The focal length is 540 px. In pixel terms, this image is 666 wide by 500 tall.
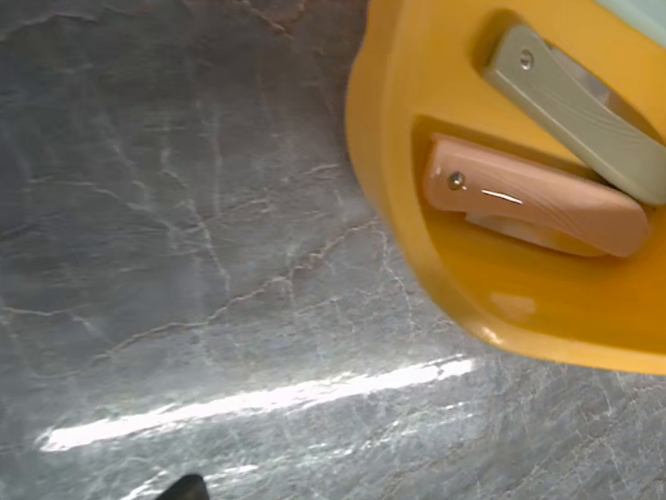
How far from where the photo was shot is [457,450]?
20.4 centimetres

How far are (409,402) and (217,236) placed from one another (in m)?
0.08

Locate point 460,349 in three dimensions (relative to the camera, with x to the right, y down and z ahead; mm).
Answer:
(47, 33, 194)

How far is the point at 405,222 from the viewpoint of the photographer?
0.11 meters

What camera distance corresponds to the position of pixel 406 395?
0.19 m

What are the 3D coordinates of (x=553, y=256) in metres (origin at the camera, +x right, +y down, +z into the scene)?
(0.081, 0.003, 0.187)

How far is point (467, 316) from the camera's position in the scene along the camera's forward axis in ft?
0.37

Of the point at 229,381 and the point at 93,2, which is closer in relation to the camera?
the point at 93,2

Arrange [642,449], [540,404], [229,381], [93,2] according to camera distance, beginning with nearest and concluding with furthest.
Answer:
[93,2]
[229,381]
[540,404]
[642,449]

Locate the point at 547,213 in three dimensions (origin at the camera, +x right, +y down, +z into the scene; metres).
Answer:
(0.075, -0.011, 0.178)

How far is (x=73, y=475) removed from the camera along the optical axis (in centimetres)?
16.7

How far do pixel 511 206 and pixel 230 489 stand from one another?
0.12 m

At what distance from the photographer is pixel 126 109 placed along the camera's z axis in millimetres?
149

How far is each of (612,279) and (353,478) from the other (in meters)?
0.11

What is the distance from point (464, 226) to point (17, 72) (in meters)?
0.12

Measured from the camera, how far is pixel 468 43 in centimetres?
16.5

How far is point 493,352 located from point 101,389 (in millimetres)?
123

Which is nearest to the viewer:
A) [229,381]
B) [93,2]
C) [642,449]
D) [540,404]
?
[93,2]

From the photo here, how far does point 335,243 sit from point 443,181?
0.123ft

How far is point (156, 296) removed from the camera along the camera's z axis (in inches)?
6.36

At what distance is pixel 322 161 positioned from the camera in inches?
6.49

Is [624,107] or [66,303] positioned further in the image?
[624,107]

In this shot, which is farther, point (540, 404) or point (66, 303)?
point (540, 404)
